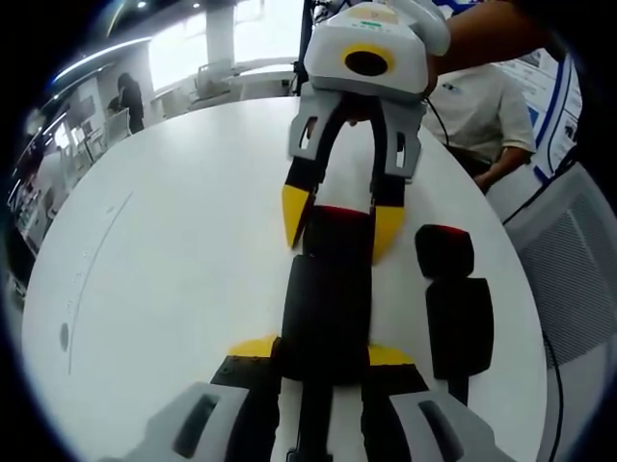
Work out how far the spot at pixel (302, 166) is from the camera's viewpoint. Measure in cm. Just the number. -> 14.5
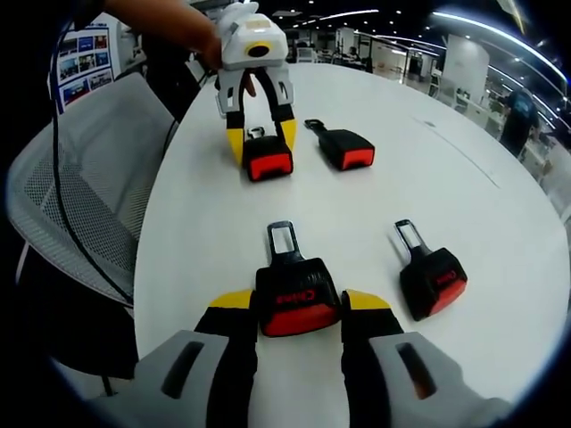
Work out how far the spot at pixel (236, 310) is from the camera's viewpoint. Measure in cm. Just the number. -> 8.1
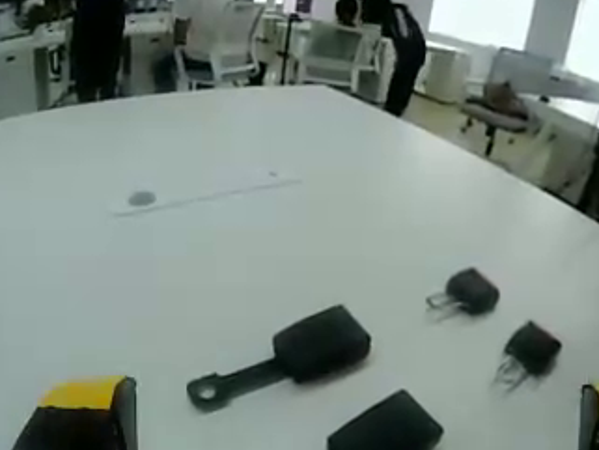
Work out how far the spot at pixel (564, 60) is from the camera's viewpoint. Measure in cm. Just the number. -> 354.9
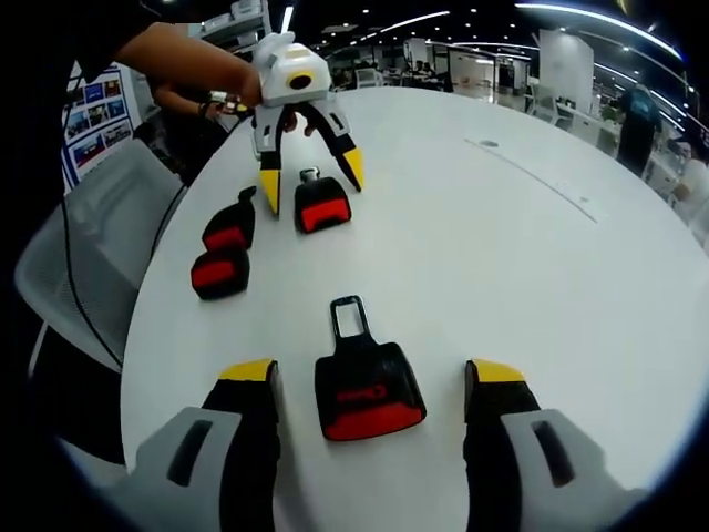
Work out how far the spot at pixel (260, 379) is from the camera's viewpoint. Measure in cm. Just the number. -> 8.5
